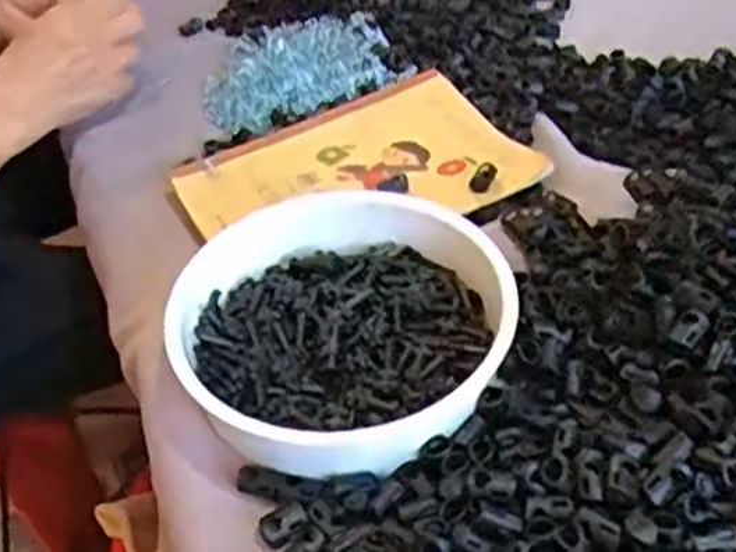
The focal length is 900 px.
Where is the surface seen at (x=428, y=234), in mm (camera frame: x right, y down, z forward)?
(33, -22, 494)

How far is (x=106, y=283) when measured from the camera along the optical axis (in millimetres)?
560

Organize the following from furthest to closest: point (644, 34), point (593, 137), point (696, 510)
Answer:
1. point (644, 34)
2. point (593, 137)
3. point (696, 510)

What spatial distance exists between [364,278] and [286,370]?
0.069m

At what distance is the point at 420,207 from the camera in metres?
0.486

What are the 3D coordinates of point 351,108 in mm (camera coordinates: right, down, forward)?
(-11, -117, 630)

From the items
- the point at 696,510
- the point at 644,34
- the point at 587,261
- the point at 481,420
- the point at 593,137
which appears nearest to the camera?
the point at 696,510

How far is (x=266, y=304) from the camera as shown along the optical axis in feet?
1.518

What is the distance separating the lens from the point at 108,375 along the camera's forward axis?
725mm

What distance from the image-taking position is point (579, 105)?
24.48 inches

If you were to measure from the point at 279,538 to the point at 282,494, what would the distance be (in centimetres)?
2.0

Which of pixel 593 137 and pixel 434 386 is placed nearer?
pixel 434 386

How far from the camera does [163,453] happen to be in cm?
42.9

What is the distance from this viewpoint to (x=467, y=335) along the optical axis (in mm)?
443

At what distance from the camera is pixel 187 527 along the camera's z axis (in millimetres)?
400

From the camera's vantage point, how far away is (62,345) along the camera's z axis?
71.6cm

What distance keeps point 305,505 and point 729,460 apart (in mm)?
176

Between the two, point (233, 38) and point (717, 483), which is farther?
point (233, 38)

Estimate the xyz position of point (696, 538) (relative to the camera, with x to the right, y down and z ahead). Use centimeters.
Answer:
(12.5, 10.0, 34.5)

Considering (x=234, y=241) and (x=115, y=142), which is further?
(x=115, y=142)

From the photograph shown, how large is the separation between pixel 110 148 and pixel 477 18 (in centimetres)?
29.4

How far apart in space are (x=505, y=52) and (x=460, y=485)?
390 millimetres

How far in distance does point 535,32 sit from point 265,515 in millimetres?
455
